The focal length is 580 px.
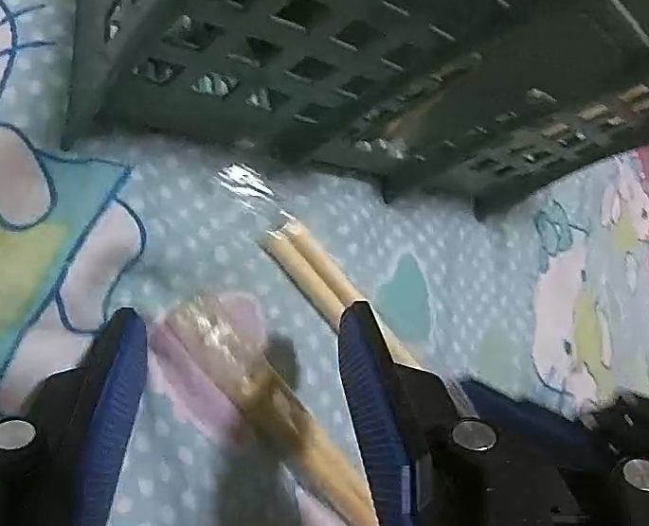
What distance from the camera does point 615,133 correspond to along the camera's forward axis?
6.88 inches

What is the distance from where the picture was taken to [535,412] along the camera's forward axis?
0.561ft

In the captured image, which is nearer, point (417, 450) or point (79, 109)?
point (417, 450)

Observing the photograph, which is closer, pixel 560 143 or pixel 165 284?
pixel 165 284

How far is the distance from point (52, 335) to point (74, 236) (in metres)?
0.021

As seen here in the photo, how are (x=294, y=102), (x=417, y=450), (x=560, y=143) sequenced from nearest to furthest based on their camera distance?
(x=417, y=450) → (x=294, y=102) → (x=560, y=143)

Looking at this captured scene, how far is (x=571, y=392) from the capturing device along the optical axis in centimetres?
24.8

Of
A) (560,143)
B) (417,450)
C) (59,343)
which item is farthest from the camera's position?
(560,143)

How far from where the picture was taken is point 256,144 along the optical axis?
14.4 cm

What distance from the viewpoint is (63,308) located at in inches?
4.09

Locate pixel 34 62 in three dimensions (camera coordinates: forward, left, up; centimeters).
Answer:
(11.2, 6.4, 4.4)

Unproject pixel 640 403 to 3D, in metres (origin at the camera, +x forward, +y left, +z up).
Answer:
(0.181, -0.113, -0.052)

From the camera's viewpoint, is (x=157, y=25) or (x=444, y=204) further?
(x=444, y=204)

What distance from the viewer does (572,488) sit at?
0.254 feet

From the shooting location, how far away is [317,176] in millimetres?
165

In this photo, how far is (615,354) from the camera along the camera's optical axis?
0.299m

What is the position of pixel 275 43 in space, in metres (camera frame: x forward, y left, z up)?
(0.104, 0.009, 0.041)

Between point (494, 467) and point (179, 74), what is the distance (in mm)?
89

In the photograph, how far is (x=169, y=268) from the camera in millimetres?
123

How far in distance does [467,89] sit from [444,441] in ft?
0.319

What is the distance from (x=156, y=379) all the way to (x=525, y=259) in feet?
0.572

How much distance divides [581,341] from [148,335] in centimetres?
22.2

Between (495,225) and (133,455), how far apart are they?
169 mm
